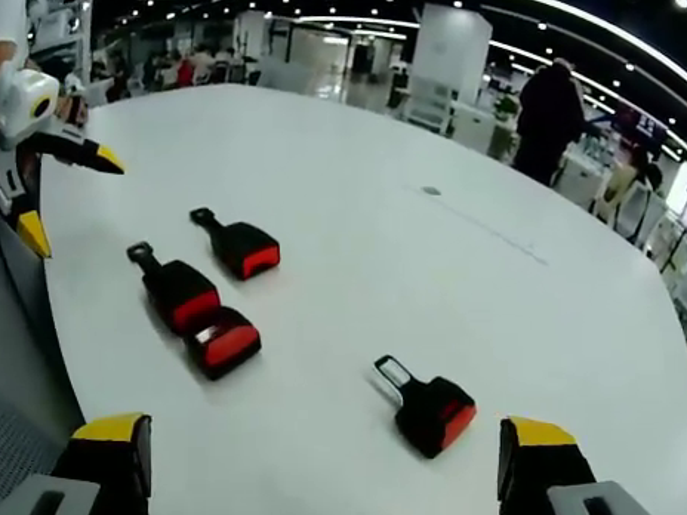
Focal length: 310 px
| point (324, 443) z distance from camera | 19.3 cm. |
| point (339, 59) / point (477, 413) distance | 646.2 cm. |
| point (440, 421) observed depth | 18.8 cm. |
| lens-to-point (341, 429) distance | 20.4 cm. |
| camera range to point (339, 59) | 530.1 cm. |
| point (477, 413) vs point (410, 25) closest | Point (477, 413). |
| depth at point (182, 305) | 22.8 cm. |
